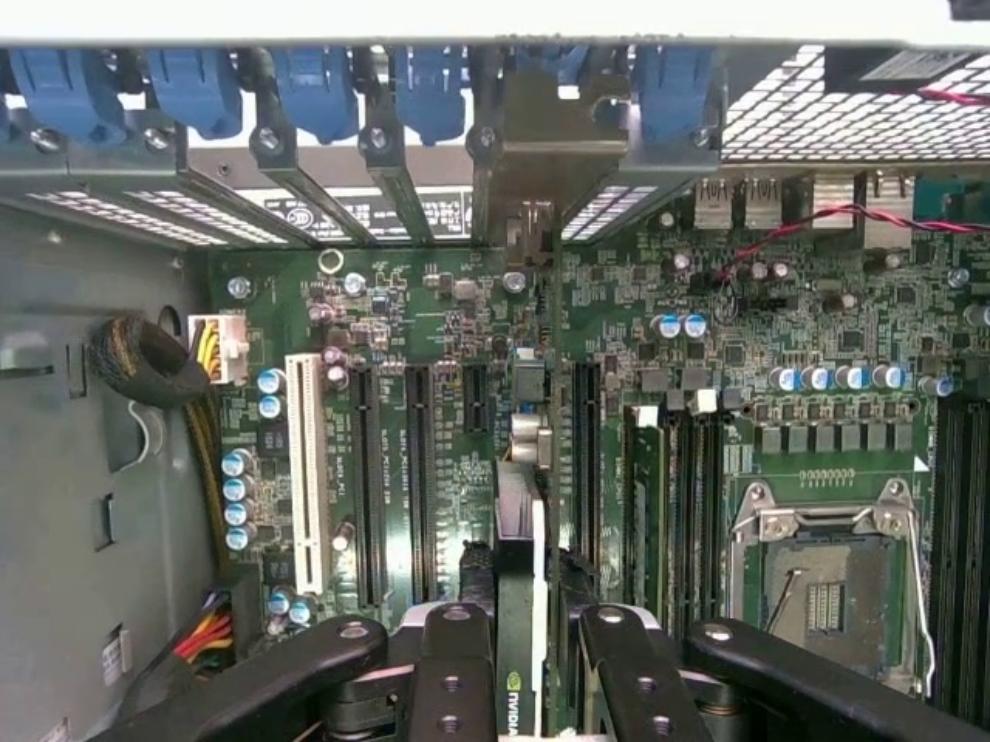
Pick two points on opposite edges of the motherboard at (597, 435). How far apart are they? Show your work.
Physical size: about 27.5 cm
Opposite edges: (223, 404), (934, 463)
Apparent size = sqrt((934 - 223)^2 + (463 - 404)^2) = 713 px
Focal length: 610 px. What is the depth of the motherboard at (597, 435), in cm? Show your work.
Distance from the camera = focal length * physical size / apparent size = 610 * 27.5 / 713 = 23.5 cm
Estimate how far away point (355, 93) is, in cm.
10.7
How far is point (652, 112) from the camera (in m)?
0.11
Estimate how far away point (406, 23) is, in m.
0.07
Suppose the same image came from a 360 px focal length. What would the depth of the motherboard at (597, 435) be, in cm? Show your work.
Distance from the camera = focal length * physical size / apparent size = 360 * 27.5 / 713 = 13.9 cm
